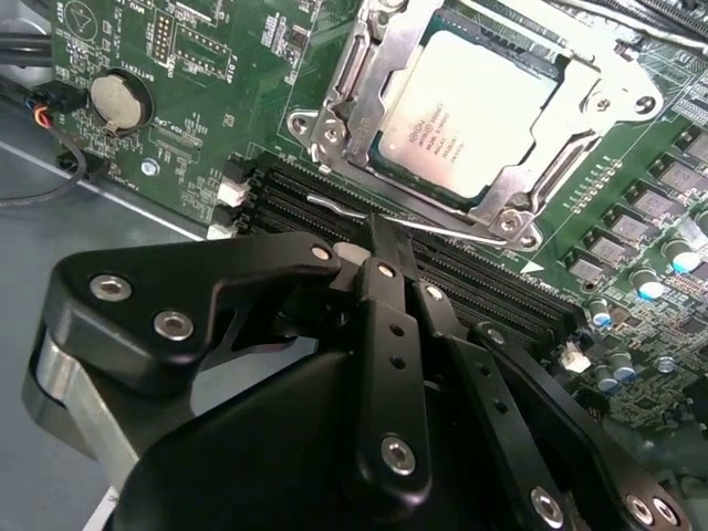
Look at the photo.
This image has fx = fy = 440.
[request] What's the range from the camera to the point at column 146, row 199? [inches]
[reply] about 7.6 in
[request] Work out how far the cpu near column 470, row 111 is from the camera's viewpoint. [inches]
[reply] about 5.3 in
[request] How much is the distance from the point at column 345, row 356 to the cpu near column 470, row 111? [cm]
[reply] about 8.9 cm
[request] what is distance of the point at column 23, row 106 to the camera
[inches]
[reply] about 7.7 in
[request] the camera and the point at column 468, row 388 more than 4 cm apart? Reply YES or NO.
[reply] YES
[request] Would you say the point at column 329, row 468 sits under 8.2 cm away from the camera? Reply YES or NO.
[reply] YES
